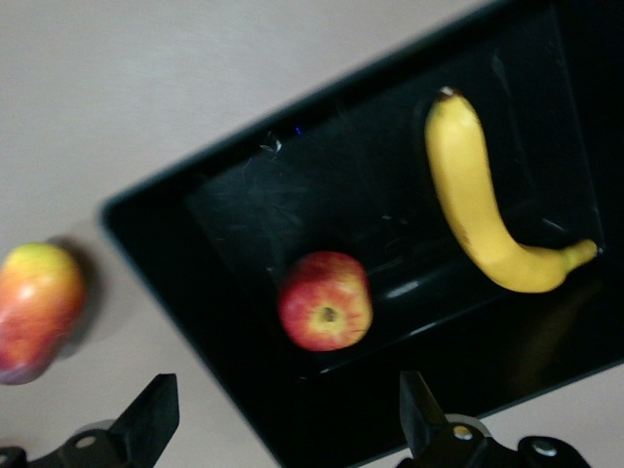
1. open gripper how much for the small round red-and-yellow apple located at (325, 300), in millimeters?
66
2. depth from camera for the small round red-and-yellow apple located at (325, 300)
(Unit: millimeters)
264
